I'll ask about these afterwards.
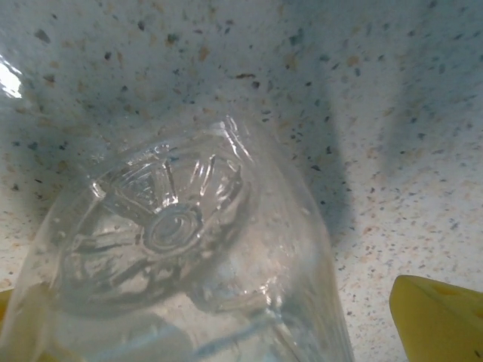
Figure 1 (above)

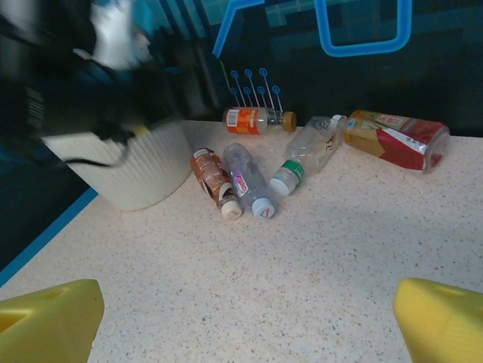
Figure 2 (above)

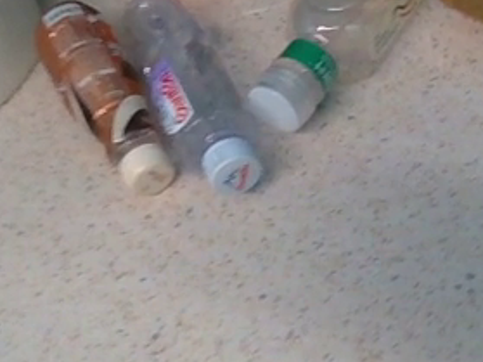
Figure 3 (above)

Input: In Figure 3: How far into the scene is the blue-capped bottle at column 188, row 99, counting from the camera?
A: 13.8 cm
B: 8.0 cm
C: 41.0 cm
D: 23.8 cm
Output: C
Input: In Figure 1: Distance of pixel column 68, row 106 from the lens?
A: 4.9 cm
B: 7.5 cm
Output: B
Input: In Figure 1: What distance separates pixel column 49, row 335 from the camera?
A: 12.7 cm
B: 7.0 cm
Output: B
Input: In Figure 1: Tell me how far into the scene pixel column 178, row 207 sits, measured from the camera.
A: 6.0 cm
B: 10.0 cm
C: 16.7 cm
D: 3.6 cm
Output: B
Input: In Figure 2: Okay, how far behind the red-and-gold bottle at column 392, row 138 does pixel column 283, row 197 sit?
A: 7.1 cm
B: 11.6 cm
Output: A
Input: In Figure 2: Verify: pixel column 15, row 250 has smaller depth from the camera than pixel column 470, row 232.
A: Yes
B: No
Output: B
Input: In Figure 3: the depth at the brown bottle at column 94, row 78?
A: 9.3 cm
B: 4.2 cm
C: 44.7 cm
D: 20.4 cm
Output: C
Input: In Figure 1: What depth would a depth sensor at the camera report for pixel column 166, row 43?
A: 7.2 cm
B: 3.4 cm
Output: A
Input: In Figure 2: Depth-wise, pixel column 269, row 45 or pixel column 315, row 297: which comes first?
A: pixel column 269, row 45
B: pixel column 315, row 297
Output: B
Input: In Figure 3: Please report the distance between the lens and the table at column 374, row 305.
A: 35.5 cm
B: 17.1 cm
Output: A
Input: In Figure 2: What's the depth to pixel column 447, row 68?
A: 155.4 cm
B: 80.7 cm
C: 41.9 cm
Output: C
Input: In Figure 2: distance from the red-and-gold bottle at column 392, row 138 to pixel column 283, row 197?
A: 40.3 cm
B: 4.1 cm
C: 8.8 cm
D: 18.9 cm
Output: D
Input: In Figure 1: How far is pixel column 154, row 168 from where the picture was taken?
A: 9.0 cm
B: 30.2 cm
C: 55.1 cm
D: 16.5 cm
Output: A
